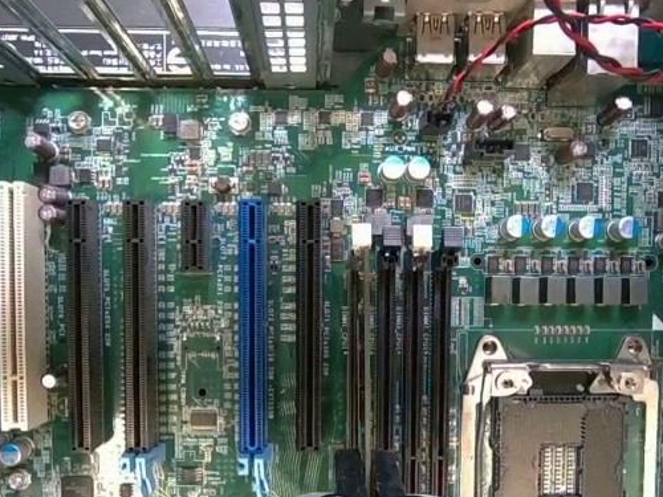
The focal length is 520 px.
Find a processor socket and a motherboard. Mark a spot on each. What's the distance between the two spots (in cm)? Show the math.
Processor socket: pixel (560, 440), depth ≈ 19.9 cm
Motherboard: pixel (207, 381), depth ≈ 19.7 cm
Difference across the image ≈ 13.7 cm
Depth difference = 19.9 − 19.7 = 0.2 cm
Distance = √(difference across the image² + depth difference²) = √(13.7² + 0.2²) = 13.7 cm
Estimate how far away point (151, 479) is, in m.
0.19
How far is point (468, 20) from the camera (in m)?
0.18
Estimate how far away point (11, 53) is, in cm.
17.0
